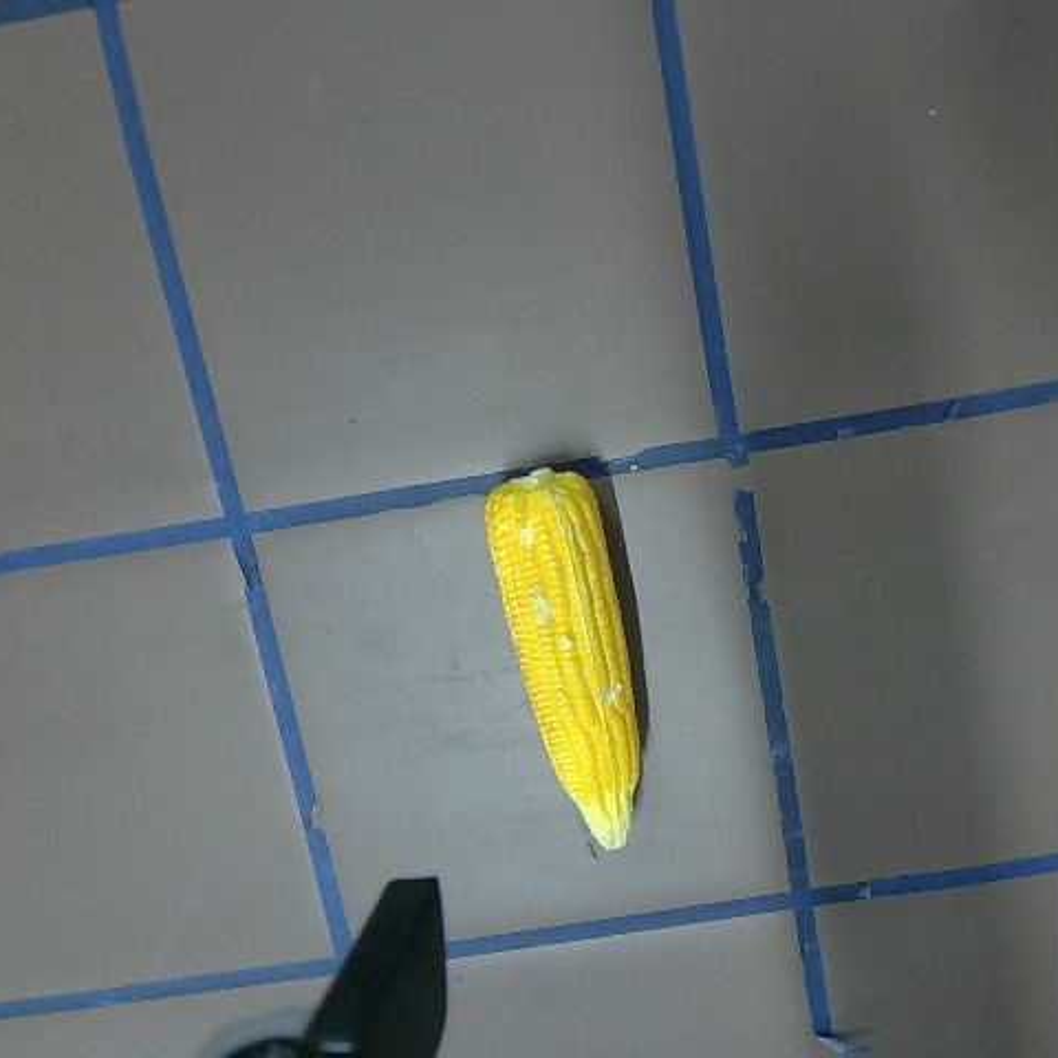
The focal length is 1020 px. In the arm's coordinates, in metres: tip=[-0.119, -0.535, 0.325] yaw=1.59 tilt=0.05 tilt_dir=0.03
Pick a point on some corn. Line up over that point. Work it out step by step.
Corn: at (541, 516)
Going straight down, the gripper lands at: (697, 540)
Error right in the image ≈ -0.069 m
Error up in the image ≈ 0.019 m
Image right, in the arm's axes = (cos(yaw), sin(yaw)) = (cos(1.59), sin(1.59)) = (-0.019, 1.000)
Image up, in the arm's axes = (-sin(yaw), cos(yaw)) = (-1.000, -0.019)
Move = error right * image right + error up * image up = -0.069 * (-0.019, 1.000) + 0.019 * (-1.000, -0.019) = (-0.018, -0.069) m
Goal = tip + move = (-0.119, -0.535) + (-0.018, -0.069) = (-0.137, -0.604) m
Distance to move = sqrt((-0.018)^2 + (-0.069)^2) = 0.071 m
Lined up before the move (within 0.02 m)? 0.071 >= 0.02, so no
